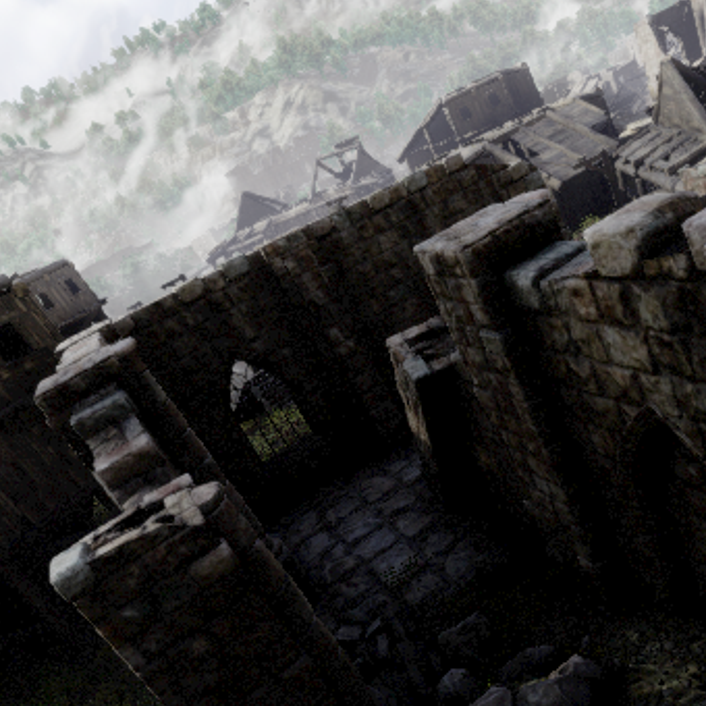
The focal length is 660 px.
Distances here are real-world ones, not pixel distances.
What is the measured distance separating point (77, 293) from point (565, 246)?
40880mm

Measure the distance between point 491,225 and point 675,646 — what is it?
5.62 m

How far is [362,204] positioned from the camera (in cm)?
1757

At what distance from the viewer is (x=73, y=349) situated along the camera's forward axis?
14.7 m

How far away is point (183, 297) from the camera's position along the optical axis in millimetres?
16504

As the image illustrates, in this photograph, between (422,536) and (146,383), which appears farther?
(422,536)

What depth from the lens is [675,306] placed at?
16.6 ft

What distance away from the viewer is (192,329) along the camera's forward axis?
16.7m

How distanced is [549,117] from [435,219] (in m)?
27.2

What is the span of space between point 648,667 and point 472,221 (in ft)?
19.4

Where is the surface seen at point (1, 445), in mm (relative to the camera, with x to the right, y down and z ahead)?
(-8737, 2456, 18819)

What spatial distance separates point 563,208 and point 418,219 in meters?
21.8

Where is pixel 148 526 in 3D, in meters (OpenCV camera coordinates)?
(-1.90, 1.69, 6.76)

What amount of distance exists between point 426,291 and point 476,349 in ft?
33.8

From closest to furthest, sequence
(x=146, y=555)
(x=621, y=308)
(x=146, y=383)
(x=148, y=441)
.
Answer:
(x=621, y=308) → (x=146, y=555) → (x=148, y=441) → (x=146, y=383)

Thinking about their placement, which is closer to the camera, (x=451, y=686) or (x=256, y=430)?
(x=451, y=686)

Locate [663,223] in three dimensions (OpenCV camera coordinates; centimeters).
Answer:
(254, -107, 516)

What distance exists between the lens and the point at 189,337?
16.7 meters

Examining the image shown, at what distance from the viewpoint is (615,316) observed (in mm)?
5873

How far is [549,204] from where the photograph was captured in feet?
24.6

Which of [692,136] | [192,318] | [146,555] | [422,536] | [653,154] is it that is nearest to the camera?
[146,555]

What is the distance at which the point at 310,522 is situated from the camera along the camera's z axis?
646 inches

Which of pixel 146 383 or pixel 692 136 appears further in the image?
pixel 692 136
